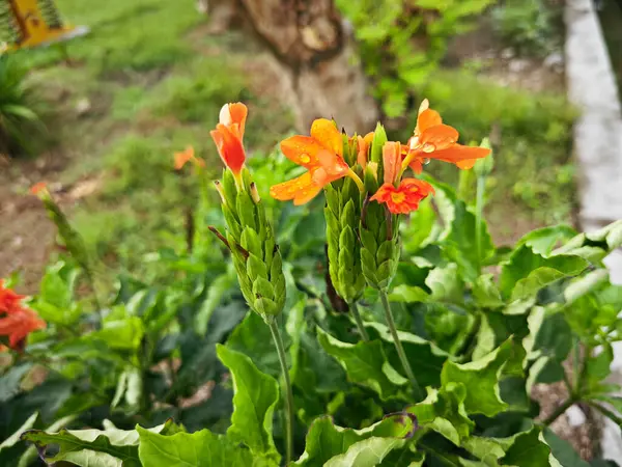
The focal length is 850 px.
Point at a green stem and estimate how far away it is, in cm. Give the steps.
Pixel: (287, 389)
Edges: (276, 320), (290, 461)
Size in the image = sqrt((290 - 276)**2 + (461 - 320)**2) = 142 px
Actual size ~ 5.2 cm
Depth = focal length * actual size / size in the image = 850 * 5.2 / 142 = 31.1 cm
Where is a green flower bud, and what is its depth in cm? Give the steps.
Pixel: (252, 245)
Edges: (229, 170), (271, 314)
Size in the image = sqrt((271 - 229)**2 + (314 - 170)**2) = 150 px
Actual size ~ 5.1 cm
Depth = focal length * actual size / size in the image = 850 * 5.1 / 150 = 28.9 cm
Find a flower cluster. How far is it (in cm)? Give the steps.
Pixel: (391, 164)
Edges: (271, 189), (488, 149)
Size in the image = sqrt((488 - 271)**2 + (189 - 149)**2) = 221 px
Actual size ~ 7.5 cm
Depth = focal length * actual size / size in the image = 850 * 7.5 / 221 = 28.8 cm
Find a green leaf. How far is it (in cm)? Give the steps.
Pixel: (251, 405)
Edges: (237, 352), (271, 461)
Size in the image = sqrt((271 - 237)**2 + (461 - 352)**2) = 114 px
Actual size ~ 4.6 cm
Depth = focal length * actual size / size in the image = 850 * 4.6 / 114 = 34.3 cm
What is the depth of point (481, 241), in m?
0.40
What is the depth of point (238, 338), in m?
0.37
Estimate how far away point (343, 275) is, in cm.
30.6
